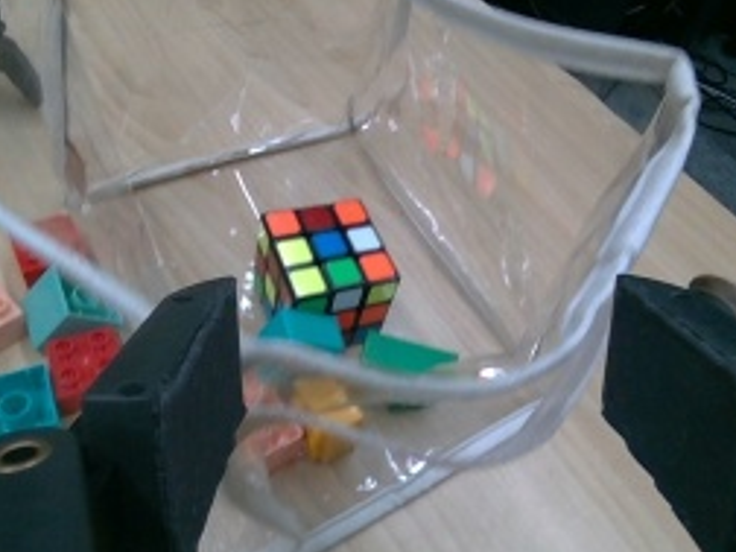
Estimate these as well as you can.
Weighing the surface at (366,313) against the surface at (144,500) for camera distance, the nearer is the surface at (144,500).
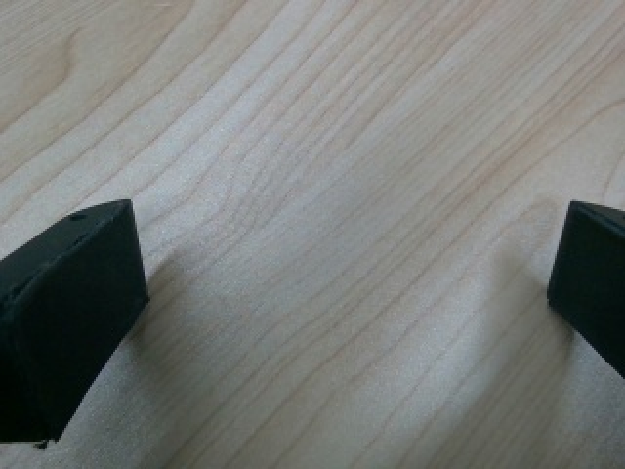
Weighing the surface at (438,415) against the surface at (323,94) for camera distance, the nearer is the surface at (438,415).
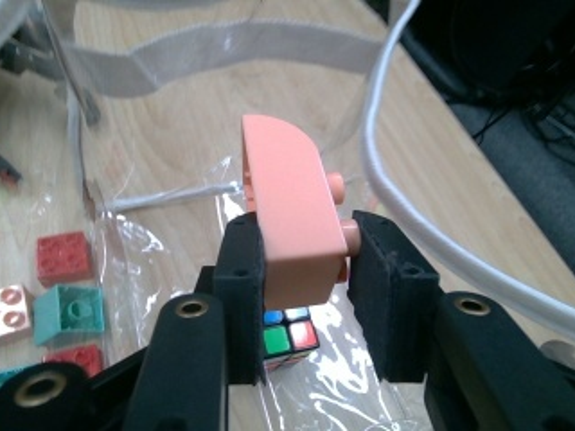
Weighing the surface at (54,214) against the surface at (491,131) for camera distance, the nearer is the surface at (54,214).
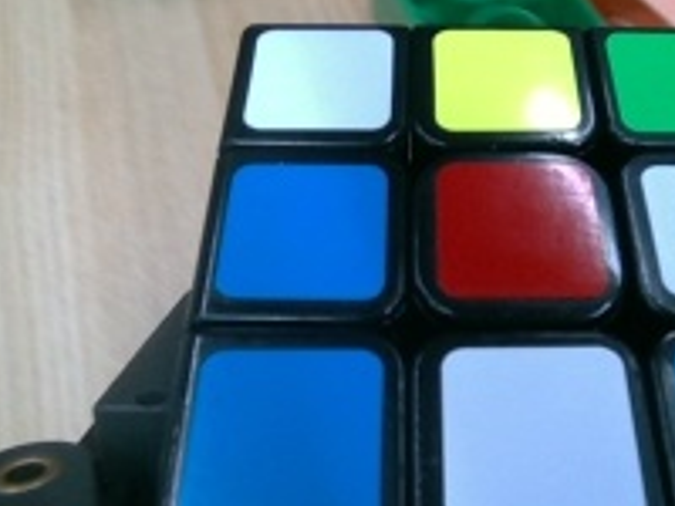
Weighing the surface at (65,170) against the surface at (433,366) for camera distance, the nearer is the surface at (433,366).
